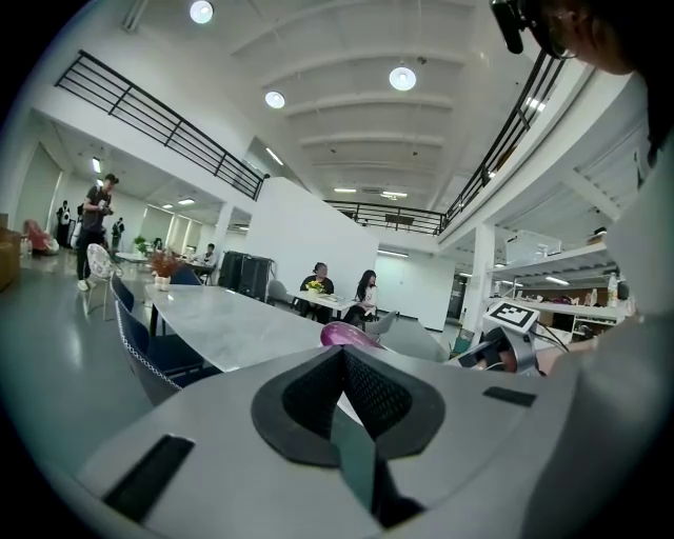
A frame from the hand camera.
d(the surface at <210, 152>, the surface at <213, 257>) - 2.7 m
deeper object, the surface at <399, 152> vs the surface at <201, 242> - the surface at <201, 242>
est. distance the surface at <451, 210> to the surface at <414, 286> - 2.9 m
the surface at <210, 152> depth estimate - 2.8 m
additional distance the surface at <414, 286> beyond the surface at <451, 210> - 1.5 m
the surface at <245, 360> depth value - 0.4 m
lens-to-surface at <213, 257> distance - 3.2 m
